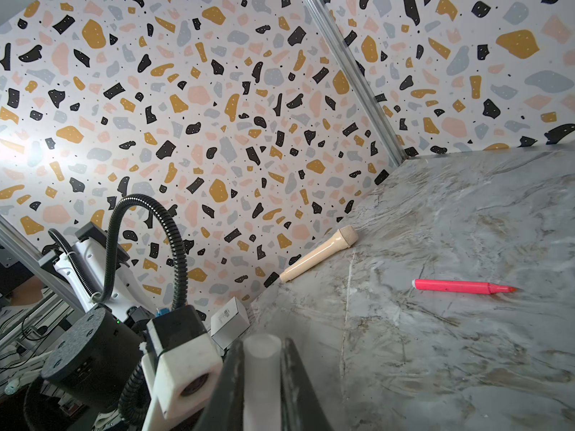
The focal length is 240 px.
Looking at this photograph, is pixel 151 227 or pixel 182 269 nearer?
pixel 182 269

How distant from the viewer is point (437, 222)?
1.696 ft

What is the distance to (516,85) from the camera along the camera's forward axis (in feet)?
1.67

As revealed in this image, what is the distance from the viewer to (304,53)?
2.413ft

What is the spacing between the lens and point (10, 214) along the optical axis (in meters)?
0.56

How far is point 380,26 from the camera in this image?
0.63 meters

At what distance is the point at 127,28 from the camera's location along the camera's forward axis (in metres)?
0.60

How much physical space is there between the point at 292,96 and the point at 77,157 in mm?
632

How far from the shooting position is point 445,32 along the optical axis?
0.53 meters

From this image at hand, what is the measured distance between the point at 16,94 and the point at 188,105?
0.42 meters

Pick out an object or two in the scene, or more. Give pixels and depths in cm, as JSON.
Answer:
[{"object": "short translucent plastic cap", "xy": [260, 372], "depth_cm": 8.6}]

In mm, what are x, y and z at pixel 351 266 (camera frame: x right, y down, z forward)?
(143, 109, 570)

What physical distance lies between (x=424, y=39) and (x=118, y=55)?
756 millimetres

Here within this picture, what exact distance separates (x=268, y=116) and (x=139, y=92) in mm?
368

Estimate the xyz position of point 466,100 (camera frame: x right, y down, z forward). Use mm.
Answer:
(401, -244, 593)

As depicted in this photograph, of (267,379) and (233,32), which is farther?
(233,32)

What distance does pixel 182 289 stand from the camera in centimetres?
17.7

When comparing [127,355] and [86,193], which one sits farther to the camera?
[86,193]
